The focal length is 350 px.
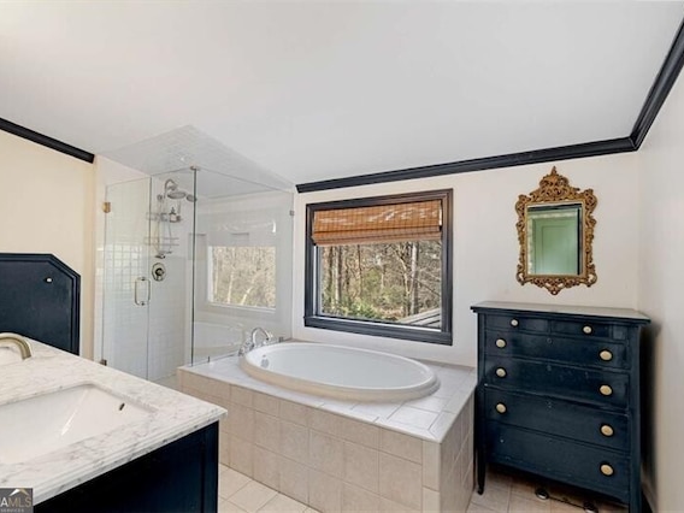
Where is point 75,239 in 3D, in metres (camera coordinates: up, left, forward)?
(0.16, 2.38, 3.17)

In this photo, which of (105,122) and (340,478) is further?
(105,122)

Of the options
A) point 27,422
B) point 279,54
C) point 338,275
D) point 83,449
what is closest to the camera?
point 83,449

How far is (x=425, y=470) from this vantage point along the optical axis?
5.33ft

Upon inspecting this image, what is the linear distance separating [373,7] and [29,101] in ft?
8.21

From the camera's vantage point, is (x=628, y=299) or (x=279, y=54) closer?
(x=279, y=54)

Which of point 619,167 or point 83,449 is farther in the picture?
point 619,167

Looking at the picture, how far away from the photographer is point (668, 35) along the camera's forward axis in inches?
54.1

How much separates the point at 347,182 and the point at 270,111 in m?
1.16

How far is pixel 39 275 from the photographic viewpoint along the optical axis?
2.87 m

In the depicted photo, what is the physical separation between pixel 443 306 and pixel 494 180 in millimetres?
1041

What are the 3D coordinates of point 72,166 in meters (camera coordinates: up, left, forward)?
(0.80, 2.39, 3.14)

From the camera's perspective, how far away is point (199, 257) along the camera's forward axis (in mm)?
3517

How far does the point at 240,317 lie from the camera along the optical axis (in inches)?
137

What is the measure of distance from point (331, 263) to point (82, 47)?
2391mm

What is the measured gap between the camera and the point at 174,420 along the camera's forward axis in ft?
3.46

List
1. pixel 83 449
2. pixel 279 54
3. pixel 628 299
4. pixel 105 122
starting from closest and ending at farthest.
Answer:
pixel 83 449, pixel 279 54, pixel 628 299, pixel 105 122

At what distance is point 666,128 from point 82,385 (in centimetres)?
277

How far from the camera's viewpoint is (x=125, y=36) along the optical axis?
5.67ft

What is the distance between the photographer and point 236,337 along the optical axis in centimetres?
333

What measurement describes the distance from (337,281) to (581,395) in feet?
7.00

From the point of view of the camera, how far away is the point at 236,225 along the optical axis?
3580 millimetres

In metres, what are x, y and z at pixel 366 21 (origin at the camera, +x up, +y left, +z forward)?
(1.00, -0.10, 1.49)
